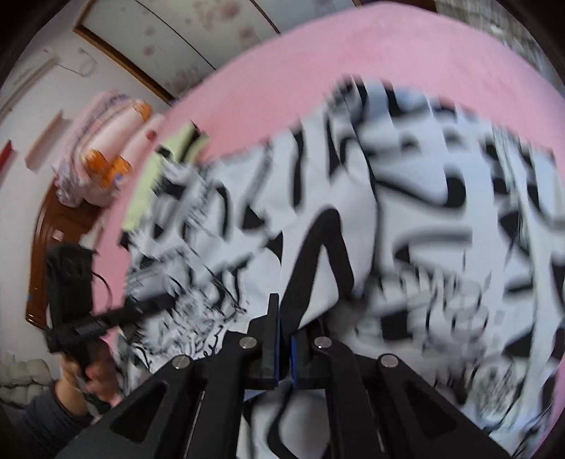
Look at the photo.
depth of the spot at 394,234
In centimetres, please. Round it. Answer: Estimated at 15 cm.
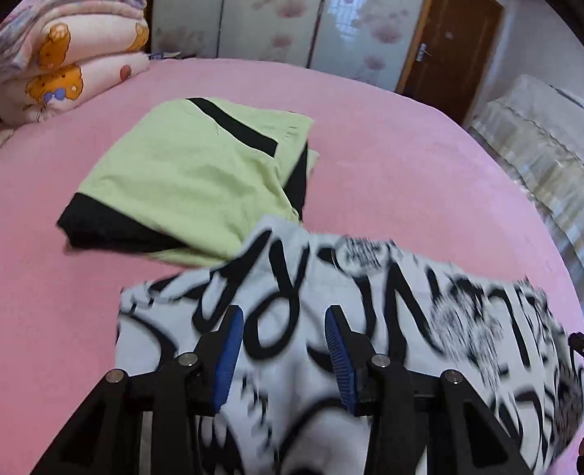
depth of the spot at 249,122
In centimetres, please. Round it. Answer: Estimated at 32 cm.
